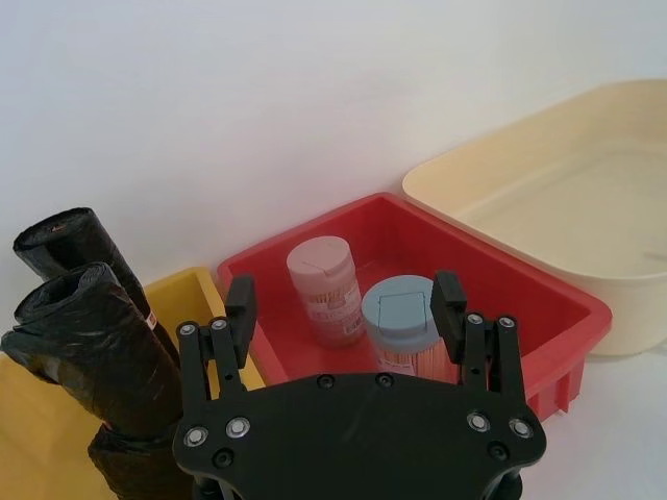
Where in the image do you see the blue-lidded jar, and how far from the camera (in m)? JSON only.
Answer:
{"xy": [402, 319], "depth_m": 0.236}

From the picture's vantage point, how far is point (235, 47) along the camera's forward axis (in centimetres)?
32.2

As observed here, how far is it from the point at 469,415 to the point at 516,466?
0.015m

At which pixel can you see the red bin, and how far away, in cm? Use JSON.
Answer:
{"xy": [567, 313], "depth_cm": 24.7}

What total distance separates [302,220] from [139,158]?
15.4 cm

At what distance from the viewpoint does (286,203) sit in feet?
1.271

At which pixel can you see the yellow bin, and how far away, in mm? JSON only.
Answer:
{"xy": [193, 288], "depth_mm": 364}

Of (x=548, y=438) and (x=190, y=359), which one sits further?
(x=548, y=438)

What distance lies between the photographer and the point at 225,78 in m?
0.326

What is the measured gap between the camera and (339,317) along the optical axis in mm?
322

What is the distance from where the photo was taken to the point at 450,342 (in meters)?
0.150

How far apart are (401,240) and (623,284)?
19.3cm

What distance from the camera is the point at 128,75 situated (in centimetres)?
29.4

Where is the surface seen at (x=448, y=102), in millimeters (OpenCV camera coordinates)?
(122, -157, 431)

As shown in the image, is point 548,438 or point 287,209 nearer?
point 548,438

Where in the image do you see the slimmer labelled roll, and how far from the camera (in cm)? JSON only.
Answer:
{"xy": [66, 236], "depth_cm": 24.9}

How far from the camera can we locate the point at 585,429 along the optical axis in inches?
9.95

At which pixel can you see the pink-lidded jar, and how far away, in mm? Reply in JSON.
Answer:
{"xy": [320, 283], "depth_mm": 303}

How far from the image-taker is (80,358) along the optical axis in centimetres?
18.6

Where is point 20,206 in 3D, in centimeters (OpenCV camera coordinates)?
(-22.4, -3.2, 29.1)

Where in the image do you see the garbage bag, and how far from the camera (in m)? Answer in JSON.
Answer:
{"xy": [99, 354], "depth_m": 0.189}

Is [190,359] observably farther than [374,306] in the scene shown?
No

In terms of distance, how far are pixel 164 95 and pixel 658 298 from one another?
36.3 cm
